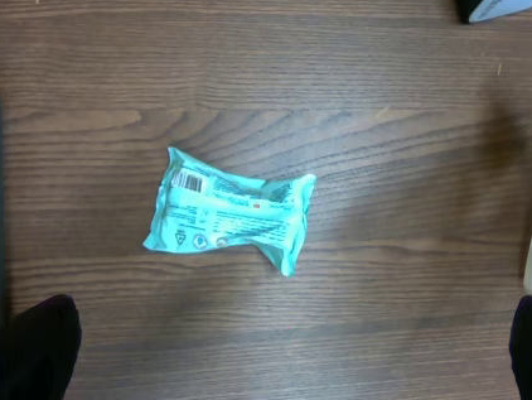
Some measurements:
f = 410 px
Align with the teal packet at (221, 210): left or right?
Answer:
Looks like left.
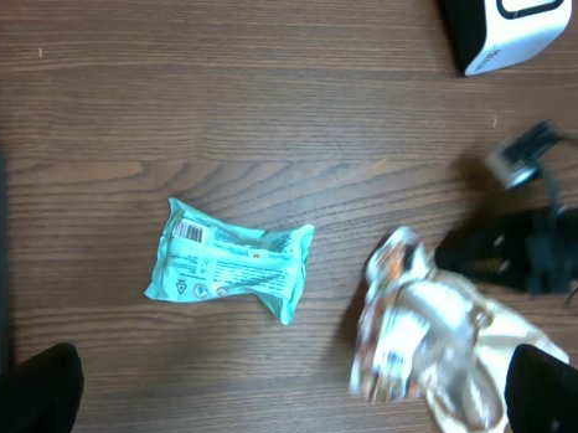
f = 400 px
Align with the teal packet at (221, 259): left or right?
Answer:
Looks like left.
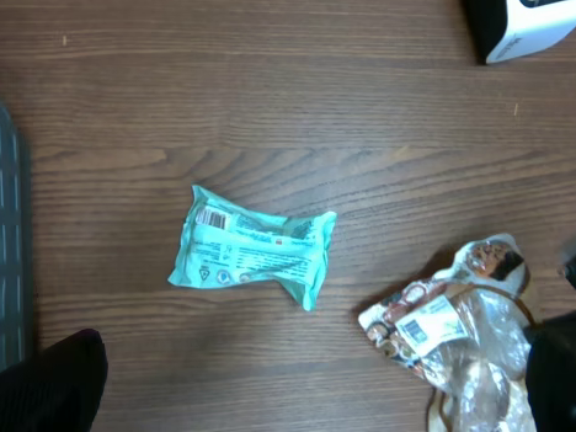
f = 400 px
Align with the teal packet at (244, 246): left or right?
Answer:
Looks like left.
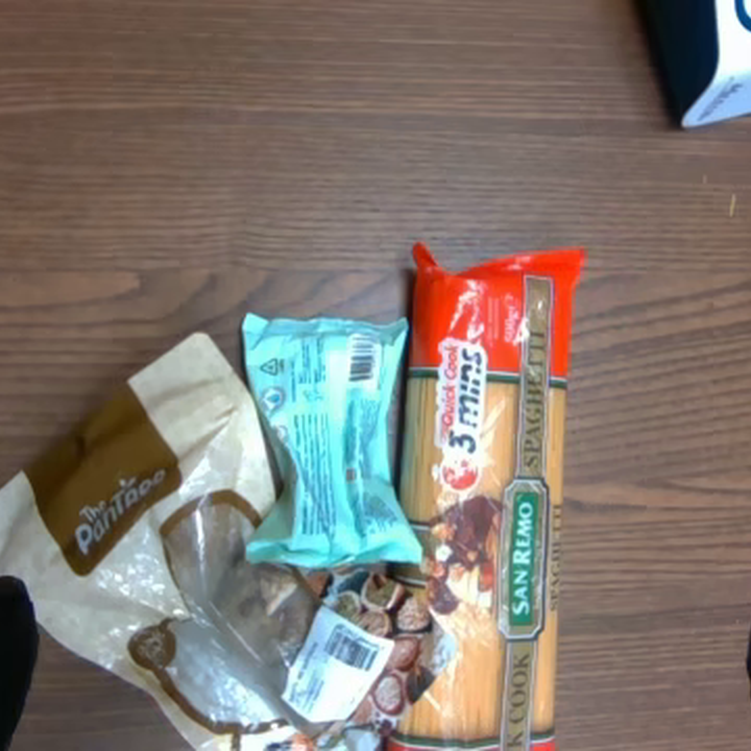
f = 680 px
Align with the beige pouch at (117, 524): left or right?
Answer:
Looks like left.
